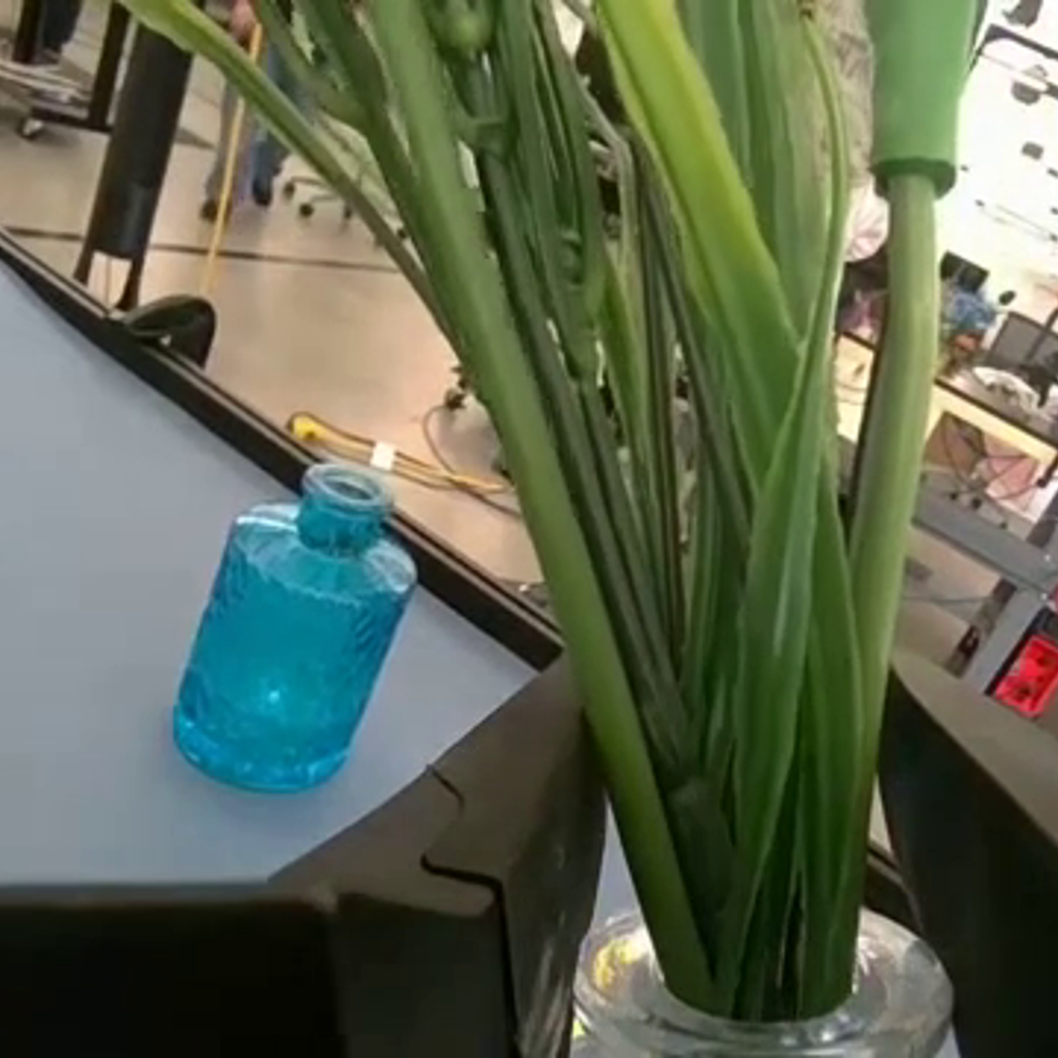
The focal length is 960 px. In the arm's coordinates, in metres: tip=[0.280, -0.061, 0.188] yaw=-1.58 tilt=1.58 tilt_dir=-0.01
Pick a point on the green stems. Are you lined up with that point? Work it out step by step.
Green stems: at (718, 530)
Going straight down, the gripper lands: below the image
Gap right in the image ≈ -0.014 m
Gap up in the image ≈ -0.010 m (as if seen from straight overhead; perspective puts the point's pixel above the landing spot)
Image right, in the arm's axes = (cos(yaw), sin(yaw)) = (cos(-1.58), sin(-1.58)) = (-0.009, -1.000)
Image up, in the arm's axes = (-sin(yaw), cos(yaw)) = (1.000, -0.009)
Move = gap right × image right + gap up × image up = -0.014 × (-0.009, -1.000) + (-0.010) × (1.000, -0.009) = (-0.010, 0.014) m
Target = tip + move = (0.280, -0.061) + (-0.010, 0.014) = (0.270, -0.047) m
Length of the move = √((-0.010)² + 0.014²) = 0.017 m
Lined up (within 0.02 m)? 0.017 < 0.02, so yes
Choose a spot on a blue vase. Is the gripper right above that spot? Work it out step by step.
Blue vase: at (292, 633)
Going straight down, the gripper lands: below the image
Gap right in the image ≈ -0.087 m
Gap up in the image ≈ 0.182 m
Image right, in the arm's axes = (cos(yaw), sin(yaw)) = (cos(-1.58), sin(-1.58)) = (-0.009, -1.000)
Image up, in the arm's axes = (-sin(yaw), cos(yaw)) = (1.000, -0.009)
Move = gap right × image right + gap up × image up = -0.087 × (-0.009, -1.000) + 0.182 × (1.000, -0.009) = (0.183, 0.085) m
Target = tip + move = (0.280, -0.061) + (0.183, 0.085) = (0.463, 0.024) m
Length of the move = √(0.183² + 0.085²) = 0.202 m
Lined up (within 0.02 m)? 0.202 ≥ 0.02, so no
